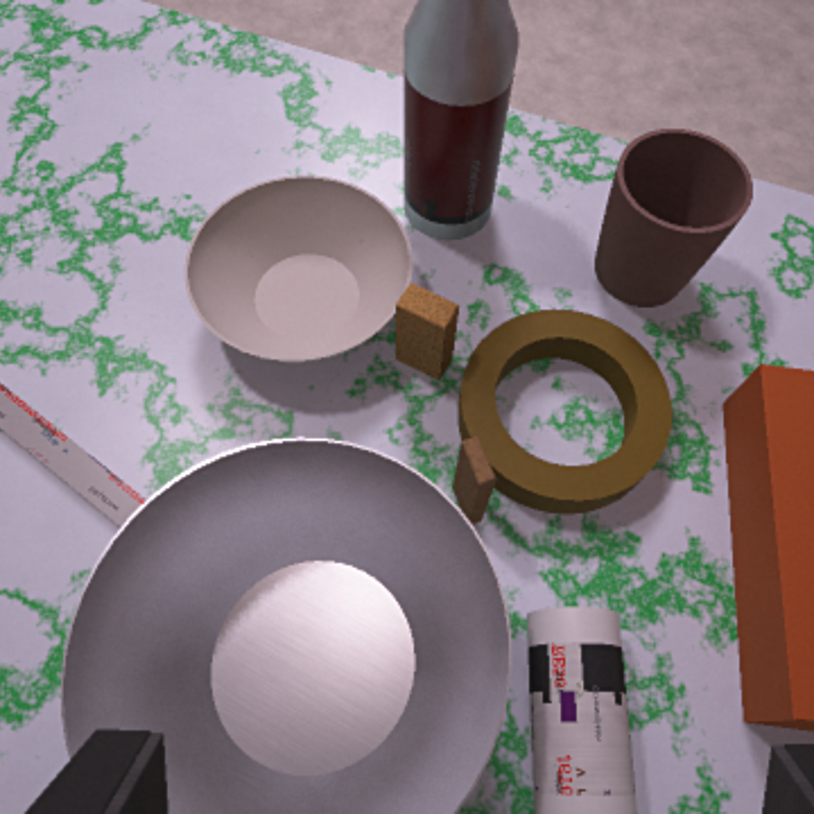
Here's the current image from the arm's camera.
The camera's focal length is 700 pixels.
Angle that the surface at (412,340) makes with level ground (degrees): 90
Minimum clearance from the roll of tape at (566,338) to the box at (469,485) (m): 0.01
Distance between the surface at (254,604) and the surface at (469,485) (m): 0.12
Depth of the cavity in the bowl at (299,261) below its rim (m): 0.03
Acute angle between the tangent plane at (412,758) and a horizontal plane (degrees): 49
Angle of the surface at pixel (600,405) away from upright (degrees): 90
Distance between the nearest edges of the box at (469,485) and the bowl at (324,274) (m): 0.08
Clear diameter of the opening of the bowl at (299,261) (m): 0.12
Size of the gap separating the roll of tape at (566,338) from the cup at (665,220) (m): 0.03
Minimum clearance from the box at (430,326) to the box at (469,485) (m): 0.06
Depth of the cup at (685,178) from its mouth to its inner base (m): 0.08
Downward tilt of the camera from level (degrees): 65
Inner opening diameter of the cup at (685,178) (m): 0.07
